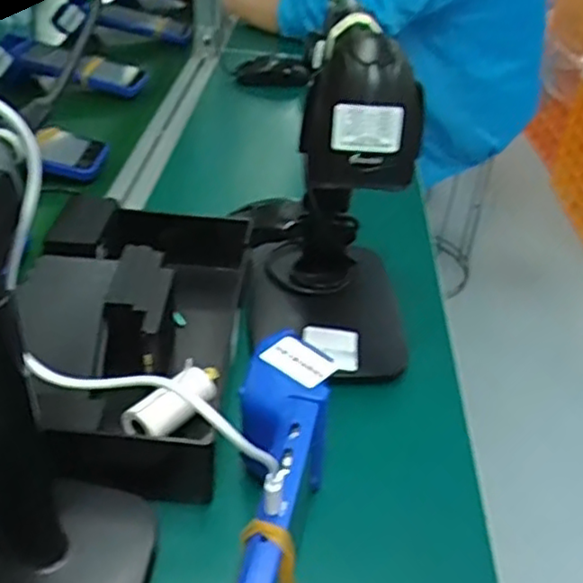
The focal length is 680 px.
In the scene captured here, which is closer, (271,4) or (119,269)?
(119,269)

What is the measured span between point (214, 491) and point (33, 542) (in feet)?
0.366

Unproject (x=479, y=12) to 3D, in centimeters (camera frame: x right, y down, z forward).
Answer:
(35.1, -52.2, 128.3)

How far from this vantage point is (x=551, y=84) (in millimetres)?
2610

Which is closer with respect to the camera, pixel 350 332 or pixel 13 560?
pixel 13 560

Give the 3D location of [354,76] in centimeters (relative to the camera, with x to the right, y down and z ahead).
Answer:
(3.6, -12.2, 39.0)

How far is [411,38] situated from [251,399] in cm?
111.1

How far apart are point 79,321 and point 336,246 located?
0.209m

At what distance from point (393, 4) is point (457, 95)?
336 millimetres

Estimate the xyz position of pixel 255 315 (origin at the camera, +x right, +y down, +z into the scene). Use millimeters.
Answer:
(-30, 20, 571)

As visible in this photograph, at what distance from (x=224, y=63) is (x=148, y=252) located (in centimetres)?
61.1

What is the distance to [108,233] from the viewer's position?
54.9 centimetres

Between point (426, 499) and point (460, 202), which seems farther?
point (460, 202)

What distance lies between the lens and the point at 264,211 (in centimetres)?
70.6

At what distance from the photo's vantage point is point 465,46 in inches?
53.78

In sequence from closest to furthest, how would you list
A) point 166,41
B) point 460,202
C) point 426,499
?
point 426,499, point 166,41, point 460,202

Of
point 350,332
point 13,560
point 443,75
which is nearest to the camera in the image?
point 13,560

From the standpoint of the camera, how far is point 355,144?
0.399m

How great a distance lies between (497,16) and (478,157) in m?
0.370

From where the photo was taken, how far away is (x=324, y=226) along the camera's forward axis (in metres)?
0.538

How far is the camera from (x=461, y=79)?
4.679ft

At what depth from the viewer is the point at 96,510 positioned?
0.372 meters

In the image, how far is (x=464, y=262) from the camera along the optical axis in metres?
2.077
